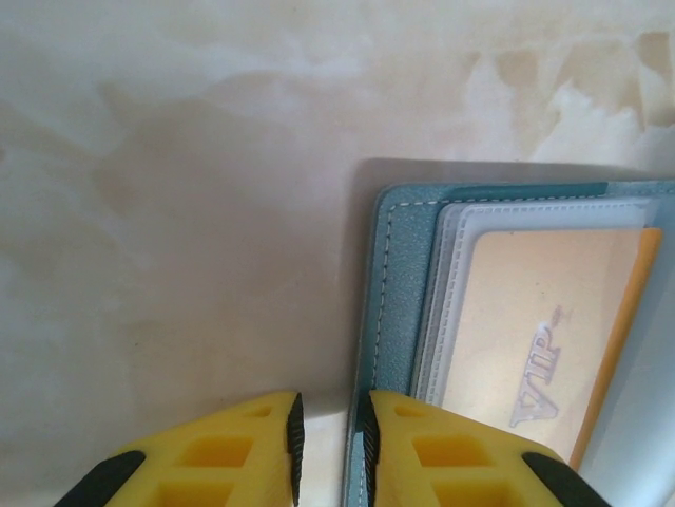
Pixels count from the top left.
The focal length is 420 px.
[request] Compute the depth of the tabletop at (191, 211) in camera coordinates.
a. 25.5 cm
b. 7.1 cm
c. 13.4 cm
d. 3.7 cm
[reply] b
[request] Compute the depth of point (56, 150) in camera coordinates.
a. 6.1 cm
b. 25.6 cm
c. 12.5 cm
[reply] a
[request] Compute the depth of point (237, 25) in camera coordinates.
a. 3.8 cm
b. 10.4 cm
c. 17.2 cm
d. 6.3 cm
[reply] d
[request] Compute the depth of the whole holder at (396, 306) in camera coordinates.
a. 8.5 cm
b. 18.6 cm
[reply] a
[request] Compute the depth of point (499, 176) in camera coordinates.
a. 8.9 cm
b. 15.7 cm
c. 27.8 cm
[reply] a
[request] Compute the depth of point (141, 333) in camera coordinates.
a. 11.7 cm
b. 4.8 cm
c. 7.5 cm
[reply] c
